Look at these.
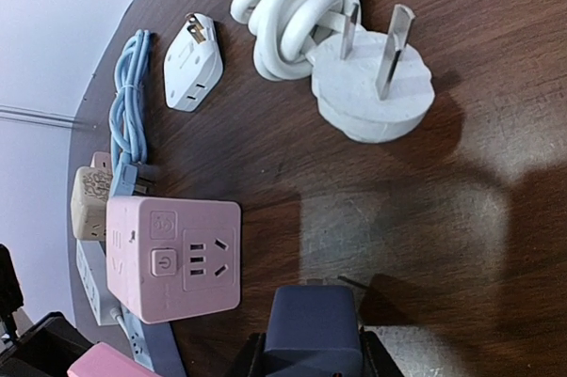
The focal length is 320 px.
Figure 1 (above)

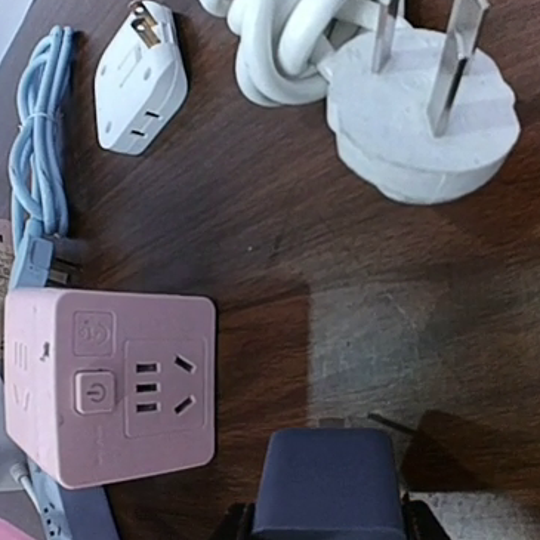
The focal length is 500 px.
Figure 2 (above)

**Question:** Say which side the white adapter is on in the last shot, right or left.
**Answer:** left

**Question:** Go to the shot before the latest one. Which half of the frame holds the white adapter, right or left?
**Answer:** left

